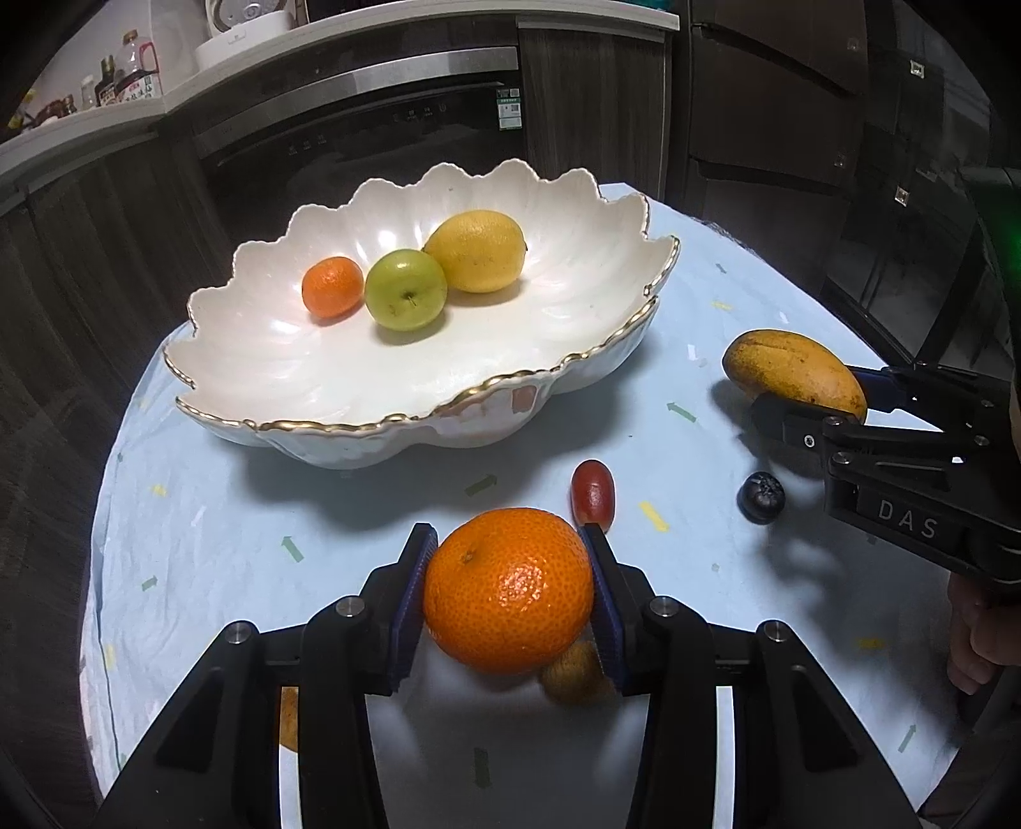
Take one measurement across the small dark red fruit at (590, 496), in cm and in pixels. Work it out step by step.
Real span ~ 1.7 cm
Opposite edges: (570, 496), (614, 496)
Apparent span = 614 - 570 = 44 px
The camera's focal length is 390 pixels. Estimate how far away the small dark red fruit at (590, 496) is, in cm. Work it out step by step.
Depth = focal length * real span / apparent span = 390 * 1.7 / 44 = 15.1 cm
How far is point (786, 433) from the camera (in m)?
0.13
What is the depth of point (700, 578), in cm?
12.8
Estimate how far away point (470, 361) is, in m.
0.20
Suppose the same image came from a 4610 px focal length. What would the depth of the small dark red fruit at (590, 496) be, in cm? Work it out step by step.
Depth = focal length * real span / apparent span = 4610 * 1.7 / 44 = 178.1 cm
